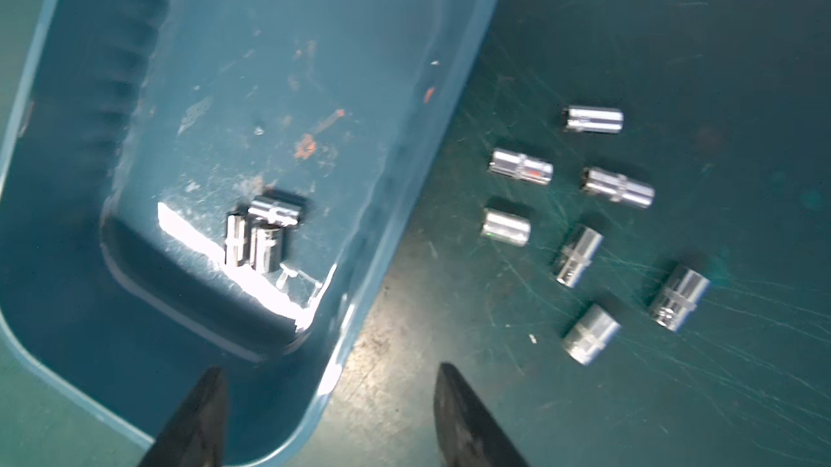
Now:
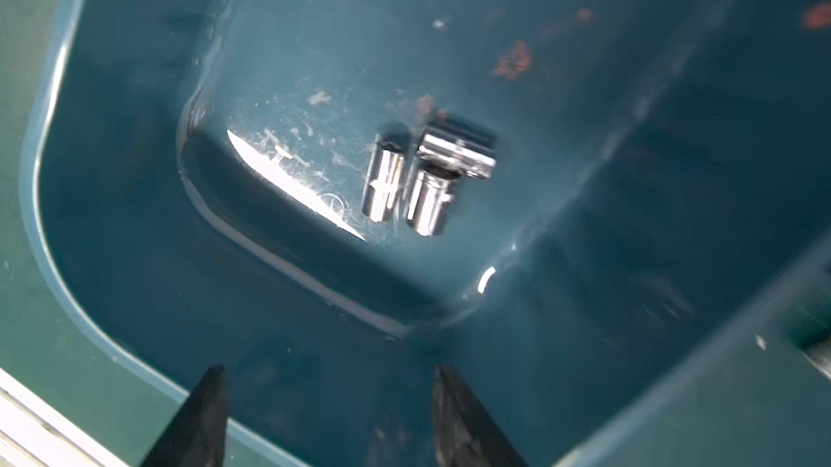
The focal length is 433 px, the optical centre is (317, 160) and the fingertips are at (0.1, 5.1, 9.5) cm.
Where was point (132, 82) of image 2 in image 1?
[60, 187]
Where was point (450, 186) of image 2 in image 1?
[273, 234]
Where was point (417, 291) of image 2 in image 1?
[269, 323]
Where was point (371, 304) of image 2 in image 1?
[237, 338]
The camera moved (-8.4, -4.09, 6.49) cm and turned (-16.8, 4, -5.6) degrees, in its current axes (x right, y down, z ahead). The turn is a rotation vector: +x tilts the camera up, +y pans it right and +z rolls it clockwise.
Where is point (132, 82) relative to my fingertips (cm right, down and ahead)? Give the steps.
Match in image 1: (60, 187)
Lens distortion: small
With the camera's turn undone = (60, 187) rotated by (16.8, -4, 5.6) degrees = (12, 27)
Parallax in x = 12 - 132 = -120 px
Pixels from centre = 12 - 317 = -305 px
Depth = (focal length * move right - pixels from centre * move ahead) / parallax = (433 * (-8.4) - (-305) * 6.49) / (-120) = (-3637.2 - (-1979.45)) / (-120) = -1657.75 / (-120) = 13.8 cm
Right of the camera ≈ -5.9 cm
Down from the camera ≈ -2.3 cm
Offset = (right, down, depth) - fingertips = (-5.9, -2.3, 13.8) - (0.1, 5.1, 9.5) = (-6.0, -7.4, 4.3) cm
Between the fingers? no
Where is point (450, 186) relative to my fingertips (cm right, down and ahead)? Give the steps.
Match in image 1: (273, 234)
Lens distortion: small
With the camera's turn undone = (273, 234) rotated by (16.8, -4, 5.6) degrees = (242, 100)
Parallax in x = 242 - 450 = -208 px
Pixels from centre = 242 - 317 = -75 px
Depth = (focal length * move right - pixels from centre * move ahead) / parallax = (433 * (-8.4) - (-75) * 6.49) / (-208) = (-3637.2 - (-486.75)) / (-208) = -3150.45 / (-208) = 15.1 cm
Right of the camera = (x - centre x) * depth / focal length = (450 - 317) * 15.1 / 433 = 4.6 cm
Down from the camera = (y - centre y) * depth / focal length = (186 - 160) * 15.1 / 433 = 0.9 cm
Offset = (right, down, depth) - fingertips = (4.6, 0.9, 15.1) - (0.1, 5.1, 9.5) = (4.5, -4.2, 5.6) cm
Between the fingers? no
